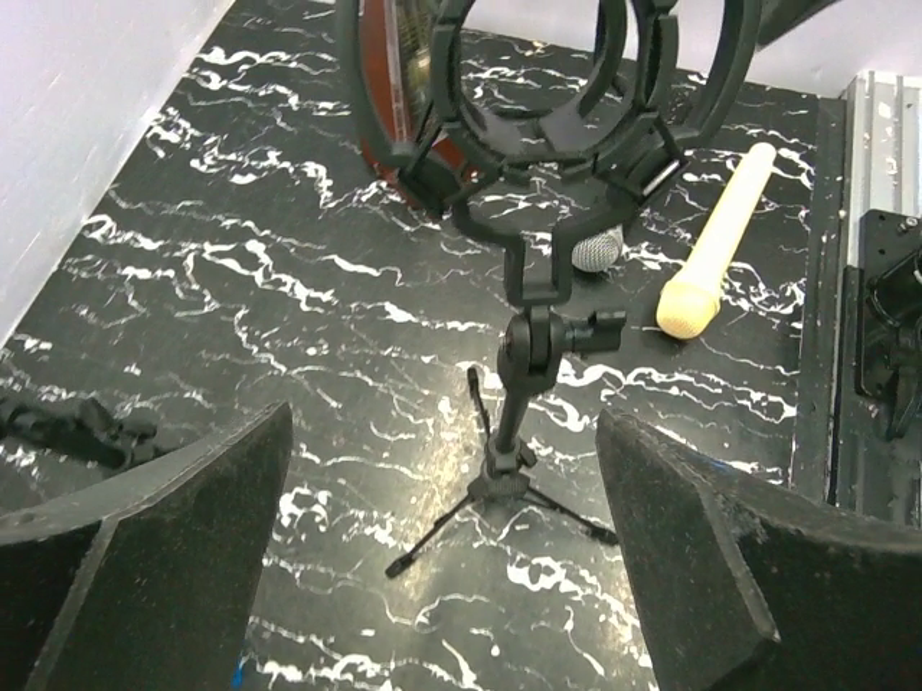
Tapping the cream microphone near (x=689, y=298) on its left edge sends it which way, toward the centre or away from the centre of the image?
Away from the centre
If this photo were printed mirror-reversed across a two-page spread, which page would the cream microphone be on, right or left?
Left
